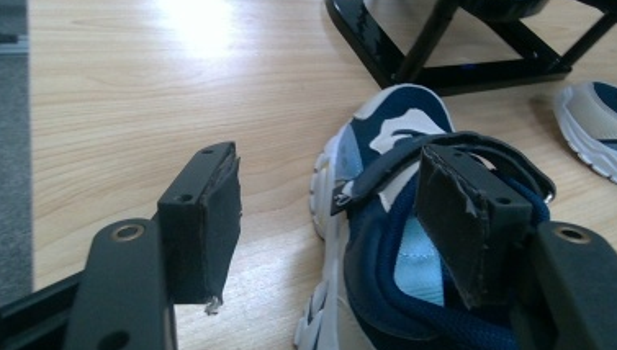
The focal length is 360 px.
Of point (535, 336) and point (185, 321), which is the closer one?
point (535, 336)

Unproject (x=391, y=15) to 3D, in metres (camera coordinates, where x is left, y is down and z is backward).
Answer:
(-0.093, -0.179, -0.397)

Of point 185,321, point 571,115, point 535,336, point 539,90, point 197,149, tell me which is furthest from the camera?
point 539,90

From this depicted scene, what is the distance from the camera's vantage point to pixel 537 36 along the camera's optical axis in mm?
435

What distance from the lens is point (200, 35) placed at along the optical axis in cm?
29.2

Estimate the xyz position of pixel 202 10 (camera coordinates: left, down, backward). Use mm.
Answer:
(94, -146, -312)

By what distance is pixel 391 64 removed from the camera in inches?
12.44

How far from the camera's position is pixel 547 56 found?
0.411 meters

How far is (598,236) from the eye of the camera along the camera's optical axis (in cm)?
6.9

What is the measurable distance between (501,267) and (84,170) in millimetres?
207

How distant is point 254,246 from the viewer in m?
0.197

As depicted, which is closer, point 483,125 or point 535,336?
point 535,336

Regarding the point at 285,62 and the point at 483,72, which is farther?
the point at 483,72

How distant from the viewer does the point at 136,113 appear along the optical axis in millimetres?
228

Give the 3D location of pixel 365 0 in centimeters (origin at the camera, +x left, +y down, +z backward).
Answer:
(-6.5, -19.7, -40.1)

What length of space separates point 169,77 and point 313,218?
14.6 cm

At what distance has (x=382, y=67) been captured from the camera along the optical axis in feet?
1.018

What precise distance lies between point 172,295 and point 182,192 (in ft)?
0.076

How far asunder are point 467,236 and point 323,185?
13.6 cm

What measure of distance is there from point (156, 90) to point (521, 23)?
0.445 meters

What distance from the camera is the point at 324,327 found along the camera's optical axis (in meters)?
0.147

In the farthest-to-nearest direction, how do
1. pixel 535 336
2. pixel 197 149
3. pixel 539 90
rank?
pixel 539 90 > pixel 197 149 > pixel 535 336

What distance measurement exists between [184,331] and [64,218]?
3.36 inches
